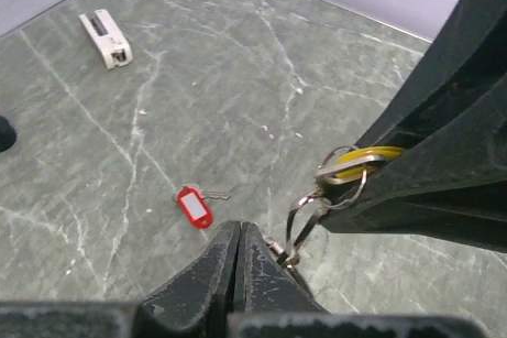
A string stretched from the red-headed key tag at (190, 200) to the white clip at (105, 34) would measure 279 mm.
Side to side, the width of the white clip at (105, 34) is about 36 mm.
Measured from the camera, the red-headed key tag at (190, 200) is 436 mm away.
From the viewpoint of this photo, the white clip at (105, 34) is 560 mm away.
